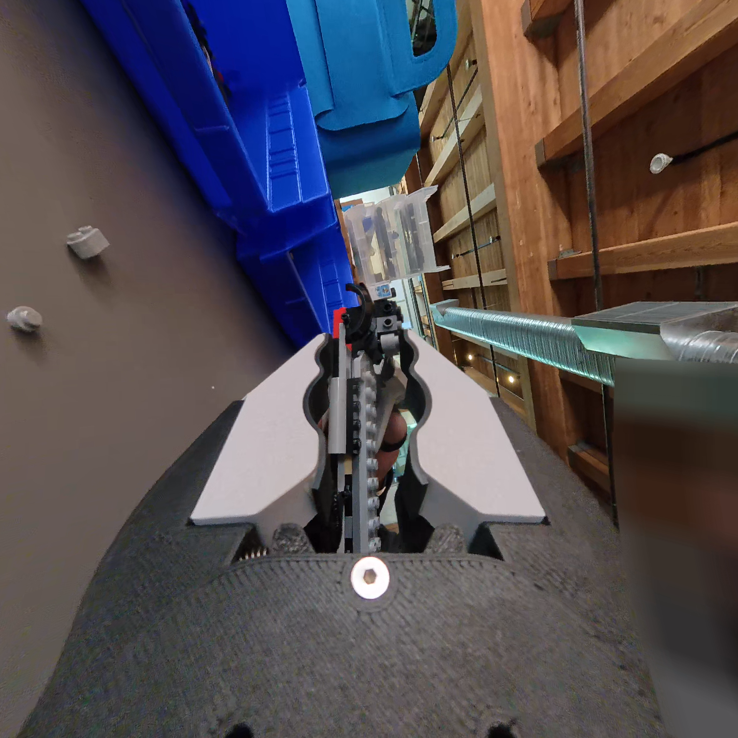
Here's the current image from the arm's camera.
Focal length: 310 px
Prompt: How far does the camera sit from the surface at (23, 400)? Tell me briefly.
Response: 95mm, roughly.

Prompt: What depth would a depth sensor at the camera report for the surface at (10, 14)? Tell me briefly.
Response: It's 122mm away.

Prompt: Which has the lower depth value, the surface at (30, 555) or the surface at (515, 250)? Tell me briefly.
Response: The surface at (30, 555), by the look of it.

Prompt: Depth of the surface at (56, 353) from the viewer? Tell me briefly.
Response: That's 108mm.

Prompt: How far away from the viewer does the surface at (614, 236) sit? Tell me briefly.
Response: Roughly 2978mm from the viewpoint.

